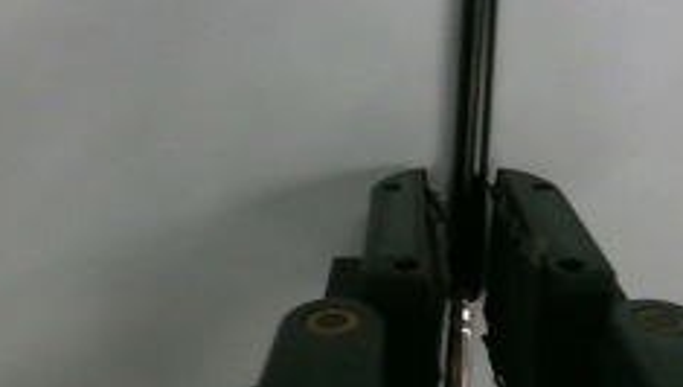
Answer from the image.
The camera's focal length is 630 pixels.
Could you figure out which of the surface at 620,228 and the surface at 574,321 is farther away?
Answer:
surface at 620,228
Tell me how far into the scene the thin black pen at 483,16 sits, measured from the camera. Answer in centimeters.
Answer:
10.1
Estimate the camera's range to the surface at 350,62. Answer in centimeters.
Answer:
10.4
What's the depth to the surface at 637,53? Answer in centimeters.
Answer:
10.2
i need the depth for the surface at 30,286
Answer in centimeters.
Answer:
11.1
Camera distance of the surface at 655,170? Answer in centimeters.
Answer:
10.5
What is the depth value of the surface at 138,27? Answer in centimeters.
Answer:
10.4
What distance separates the thin black pen at 483,16 from the surface at 637,53? Answer in centimeters.
Answer:
2.7
